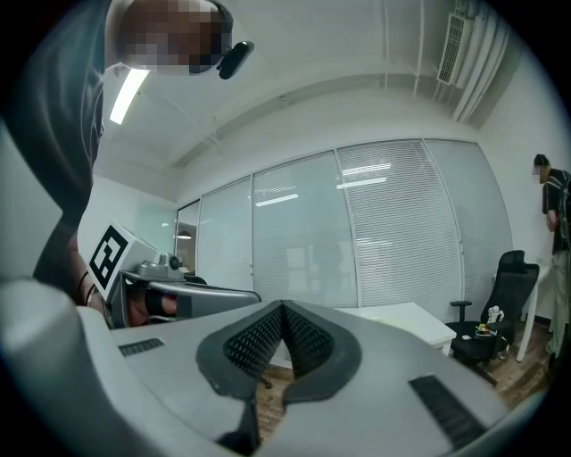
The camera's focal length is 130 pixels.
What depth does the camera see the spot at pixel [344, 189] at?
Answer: 121.0 cm
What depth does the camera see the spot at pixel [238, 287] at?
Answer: 141.7 cm
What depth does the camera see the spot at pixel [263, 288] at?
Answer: 131.8 cm
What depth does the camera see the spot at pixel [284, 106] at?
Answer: 171.9 cm
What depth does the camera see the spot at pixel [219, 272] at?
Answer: 156.4 cm
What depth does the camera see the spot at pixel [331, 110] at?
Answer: 141.1 cm
